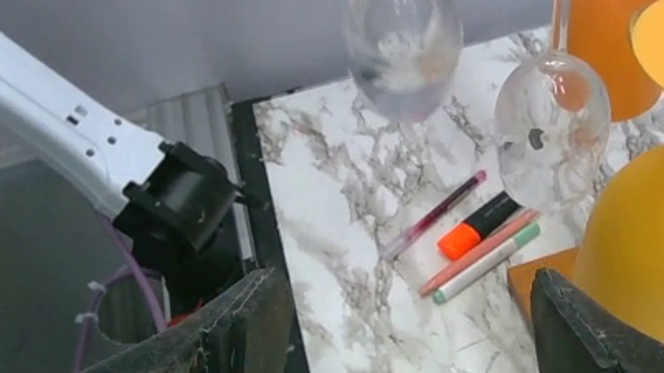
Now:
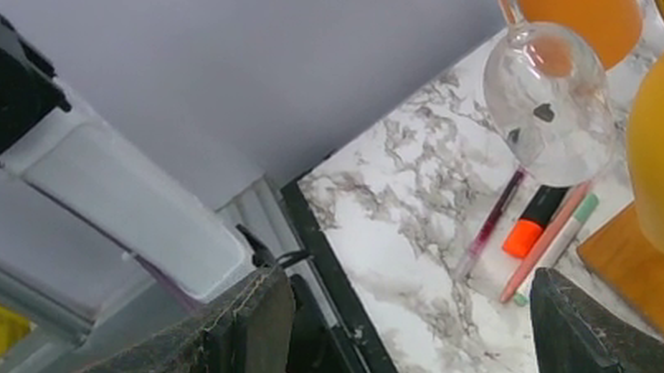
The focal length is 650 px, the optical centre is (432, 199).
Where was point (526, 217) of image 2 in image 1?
[468, 222]
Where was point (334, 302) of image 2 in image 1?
[254, 237]
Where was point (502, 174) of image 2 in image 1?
[459, 174]
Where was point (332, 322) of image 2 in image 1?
[247, 255]
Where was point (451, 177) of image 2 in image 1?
[409, 158]
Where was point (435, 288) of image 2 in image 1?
[360, 257]
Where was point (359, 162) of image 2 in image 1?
[322, 109]
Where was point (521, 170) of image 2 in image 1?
[477, 177]
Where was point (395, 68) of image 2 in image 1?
hidden
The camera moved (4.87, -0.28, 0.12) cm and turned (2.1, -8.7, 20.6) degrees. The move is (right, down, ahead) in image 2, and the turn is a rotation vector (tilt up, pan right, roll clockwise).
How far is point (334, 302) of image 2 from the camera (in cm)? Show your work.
In image 1: (254, 237)
Lens distortion: small
With the camera's turn undone = (254, 237) rotated by (-2.1, 8.7, -20.6) degrees = (382, 301)
Parallax in x = 382 - 334 = 48 px
Pixels from centre = 382 - 432 = -50 px
Depth = (focal length × move right - pixels from centre × move ahead) / parallax = (650 × 4.87 - (-50) × 0.12) / 48 = (3165.5 - (-6)) / 48 = 3171.5 / 48 = 66.1 cm
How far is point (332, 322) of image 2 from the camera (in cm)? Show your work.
In image 1: (247, 255)
Lens distortion: small
With the camera's turn undone = (247, 255) rotated by (-2.1, 8.7, -20.6) degrees = (382, 320)
Parallax in x = 382 - 332 = 50 px
Pixels from centre = 382 - 432 = -50 px
Depth = (focal length × move right - pixels from centre × move ahead) / parallax = (650 × 4.87 - (-50) × 0.12) / 50 = (3165.5 - (-6)) / 50 = 3171.5 / 50 = 63.4 cm
